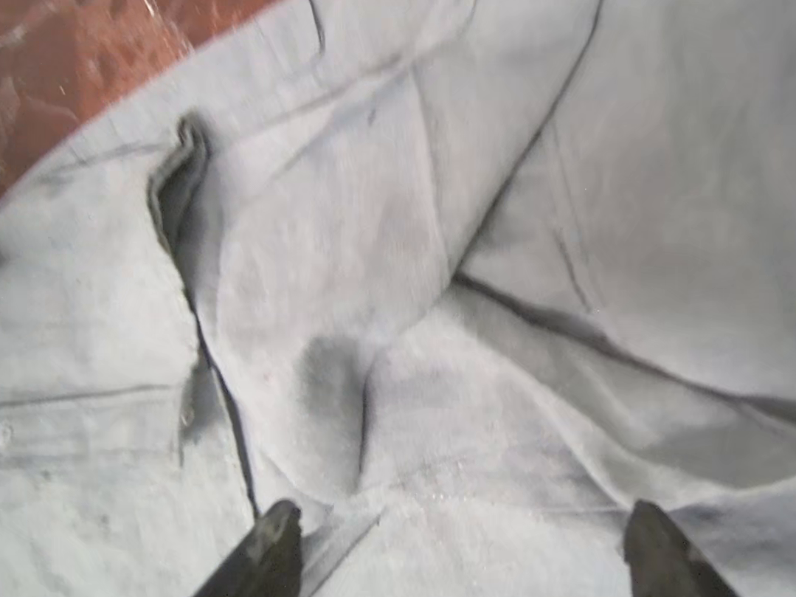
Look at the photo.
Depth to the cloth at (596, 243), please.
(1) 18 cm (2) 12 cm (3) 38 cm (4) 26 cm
1
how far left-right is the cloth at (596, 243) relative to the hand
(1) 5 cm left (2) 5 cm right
2
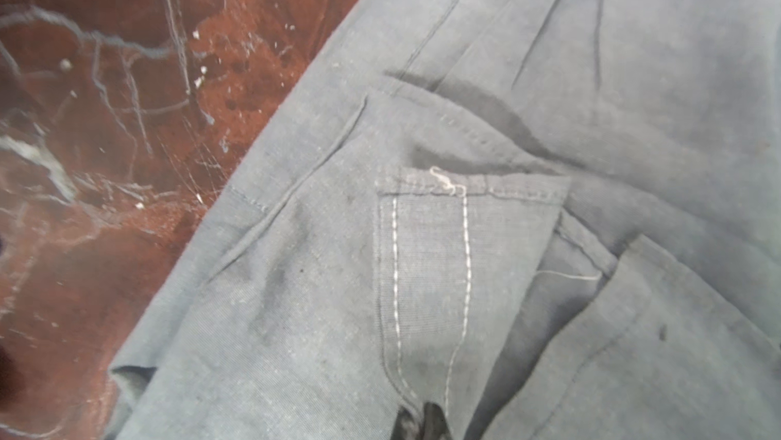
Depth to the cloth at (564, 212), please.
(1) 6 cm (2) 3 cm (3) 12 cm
3
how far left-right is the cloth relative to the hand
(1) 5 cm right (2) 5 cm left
1
